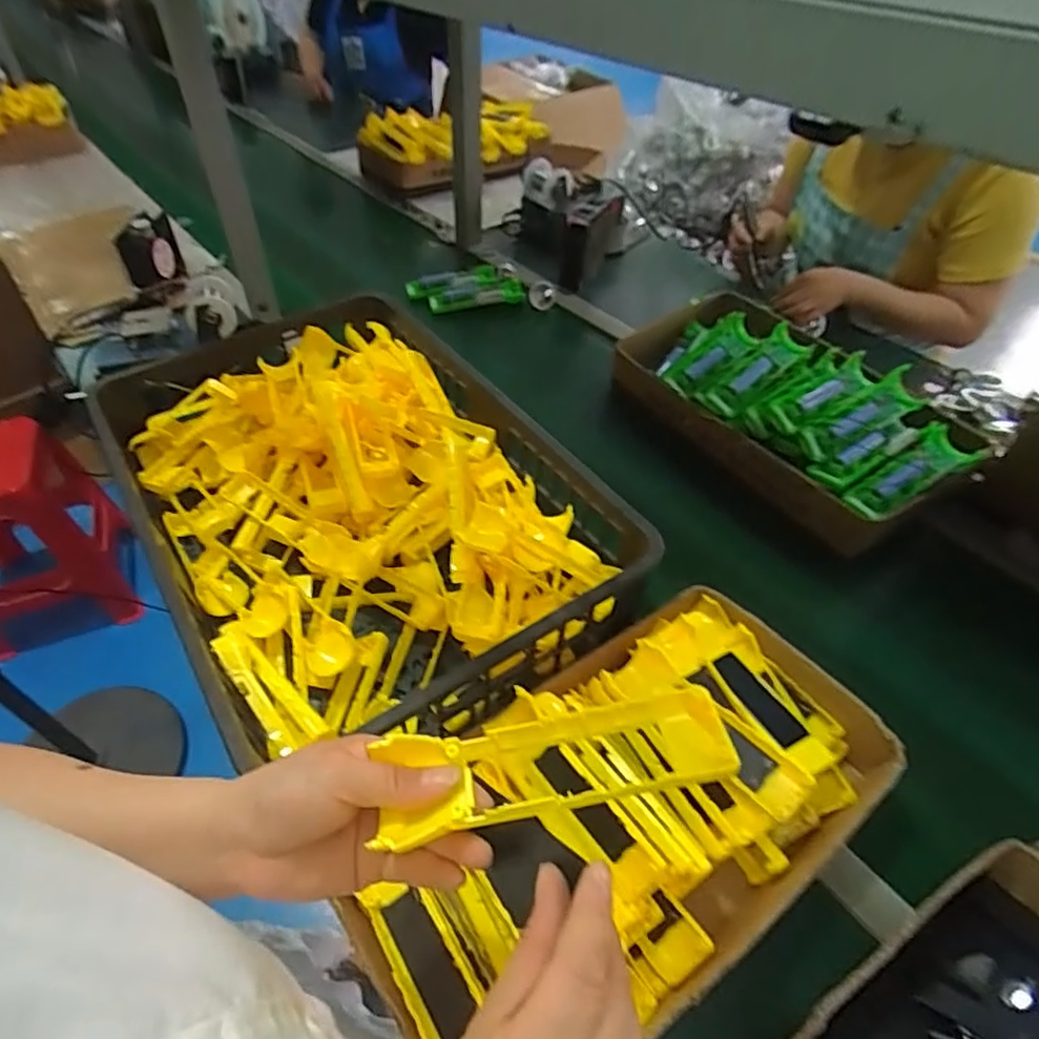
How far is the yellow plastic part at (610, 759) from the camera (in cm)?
29.3
